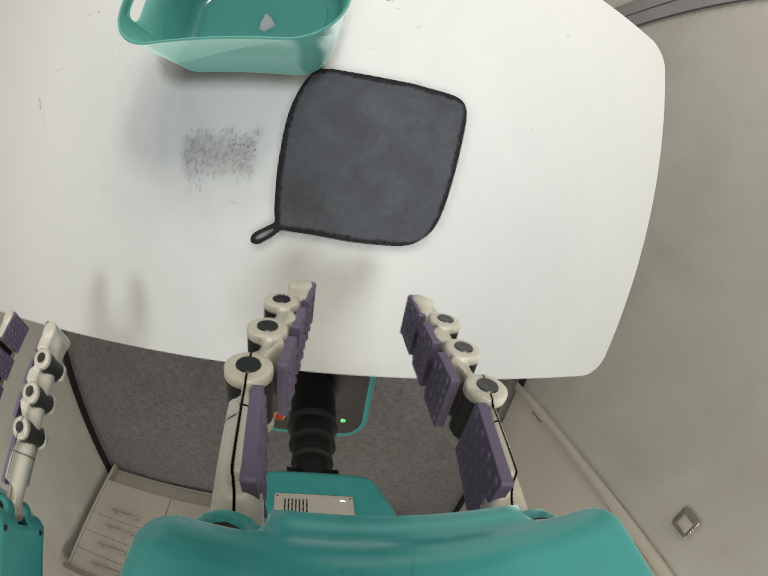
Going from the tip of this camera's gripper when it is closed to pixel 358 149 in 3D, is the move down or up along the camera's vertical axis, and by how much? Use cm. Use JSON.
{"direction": "up", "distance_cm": 15.3}

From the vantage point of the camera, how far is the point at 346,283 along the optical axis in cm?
34.7

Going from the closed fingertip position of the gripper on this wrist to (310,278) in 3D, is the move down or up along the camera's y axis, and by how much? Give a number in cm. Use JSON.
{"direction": "up", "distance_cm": 2.7}

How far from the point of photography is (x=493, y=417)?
0.279ft

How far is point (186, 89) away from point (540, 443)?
5.965 ft

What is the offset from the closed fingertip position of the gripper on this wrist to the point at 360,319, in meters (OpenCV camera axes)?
(-0.016, 0.018, 0.216)

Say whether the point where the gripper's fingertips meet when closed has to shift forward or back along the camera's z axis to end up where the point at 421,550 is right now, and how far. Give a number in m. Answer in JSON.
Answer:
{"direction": "back", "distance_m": 0.114}

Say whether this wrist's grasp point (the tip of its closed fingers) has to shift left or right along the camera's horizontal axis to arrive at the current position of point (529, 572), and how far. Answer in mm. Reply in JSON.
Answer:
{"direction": "right", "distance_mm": 31}

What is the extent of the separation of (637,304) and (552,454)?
2.696 feet

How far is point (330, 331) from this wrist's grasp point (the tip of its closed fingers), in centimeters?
22.3

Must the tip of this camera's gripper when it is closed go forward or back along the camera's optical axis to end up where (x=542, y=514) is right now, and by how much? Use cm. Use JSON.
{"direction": "back", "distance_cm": 9.6}

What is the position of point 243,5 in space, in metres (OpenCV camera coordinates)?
(-0.146, -0.293, 0.223)

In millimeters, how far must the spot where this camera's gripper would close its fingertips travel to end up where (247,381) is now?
74

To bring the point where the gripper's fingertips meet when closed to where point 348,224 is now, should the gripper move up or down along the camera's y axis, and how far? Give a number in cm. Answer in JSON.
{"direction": "up", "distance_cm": 8.1}

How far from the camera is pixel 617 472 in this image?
88.9 cm

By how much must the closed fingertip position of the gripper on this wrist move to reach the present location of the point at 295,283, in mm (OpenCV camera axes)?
(-31, -19, 1)

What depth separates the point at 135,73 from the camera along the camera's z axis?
0.23 meters

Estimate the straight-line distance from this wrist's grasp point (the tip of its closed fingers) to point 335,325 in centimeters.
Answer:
21.9

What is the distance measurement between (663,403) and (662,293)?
391 mm

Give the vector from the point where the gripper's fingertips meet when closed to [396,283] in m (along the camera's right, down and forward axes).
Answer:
(0.024, -0.022, 0.208)
